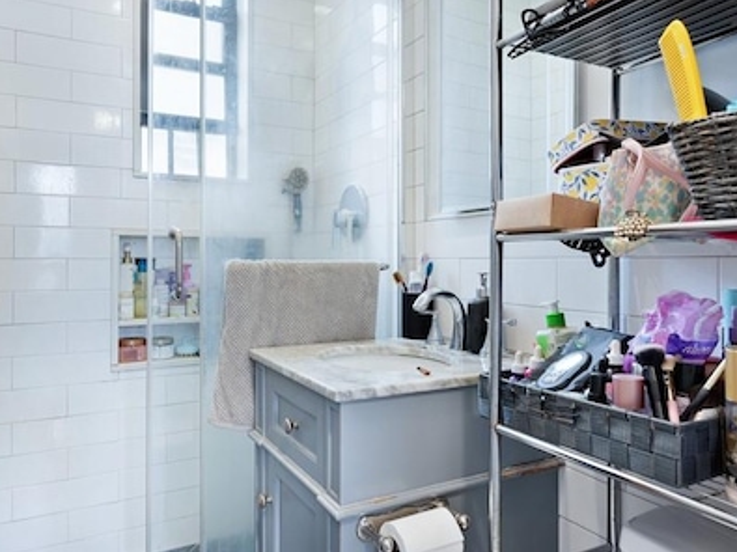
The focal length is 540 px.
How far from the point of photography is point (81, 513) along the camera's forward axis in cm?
206

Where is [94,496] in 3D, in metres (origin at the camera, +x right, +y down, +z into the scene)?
(-1.07, 0.86, 2.09)

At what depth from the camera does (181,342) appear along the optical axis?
71.3 inches

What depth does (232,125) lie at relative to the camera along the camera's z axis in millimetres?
1551

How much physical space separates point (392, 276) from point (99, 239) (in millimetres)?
1178

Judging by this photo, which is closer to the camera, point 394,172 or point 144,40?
point 394,172

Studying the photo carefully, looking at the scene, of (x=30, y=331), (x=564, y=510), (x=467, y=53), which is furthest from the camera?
(x=30, y=331)

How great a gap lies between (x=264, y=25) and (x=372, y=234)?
723mm

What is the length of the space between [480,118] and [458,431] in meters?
0.91

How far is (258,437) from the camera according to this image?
142 cm

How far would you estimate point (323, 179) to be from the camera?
5.61 feet

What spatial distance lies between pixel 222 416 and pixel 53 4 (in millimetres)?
1694

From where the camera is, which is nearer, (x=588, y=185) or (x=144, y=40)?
(x=588, y=185)

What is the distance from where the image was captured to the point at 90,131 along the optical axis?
2041 millimetres

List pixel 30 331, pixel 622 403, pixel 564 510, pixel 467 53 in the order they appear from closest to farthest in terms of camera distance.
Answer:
pixel 622 403, pixel 564 510, pixel 467 53, pixel 30 331

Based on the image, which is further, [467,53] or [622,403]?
[467,53]

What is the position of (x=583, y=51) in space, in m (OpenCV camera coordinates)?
(0.40, -0.42, 1.00)

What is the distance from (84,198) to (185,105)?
2.51 feet

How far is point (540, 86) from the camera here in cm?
133

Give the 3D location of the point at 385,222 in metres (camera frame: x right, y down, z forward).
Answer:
(0.05, -0.18, 1.81)

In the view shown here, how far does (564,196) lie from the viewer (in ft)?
2.57

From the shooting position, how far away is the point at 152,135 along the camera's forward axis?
1.53m

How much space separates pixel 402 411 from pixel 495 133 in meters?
0.56
